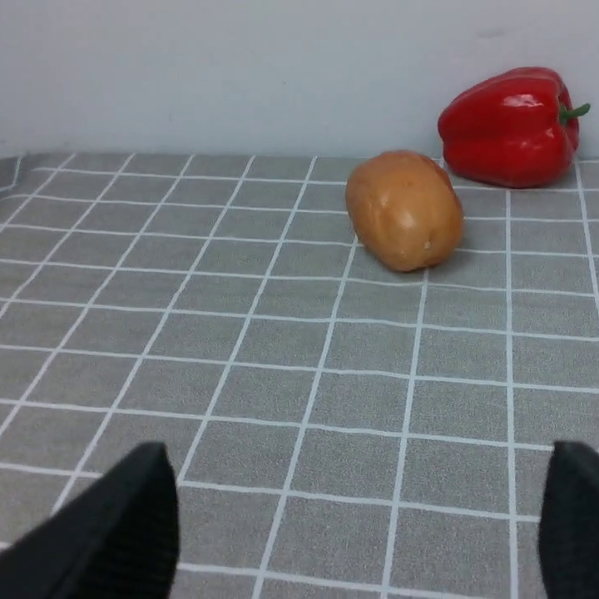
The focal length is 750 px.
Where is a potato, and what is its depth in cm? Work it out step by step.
Position in the image: (403, 202)
Opposite edges: (379, 155), (429, 266)
Apparent span = √((429 − 379)² + (266 − 155)²) = 122 px
True span ≈ 6.8 cm
Distance = focal length × true span ÷ apparent span = 750 × 6.8 ÷ 122 = 41.8 cm
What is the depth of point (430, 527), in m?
0.279
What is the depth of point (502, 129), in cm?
45.1
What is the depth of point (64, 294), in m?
0.398
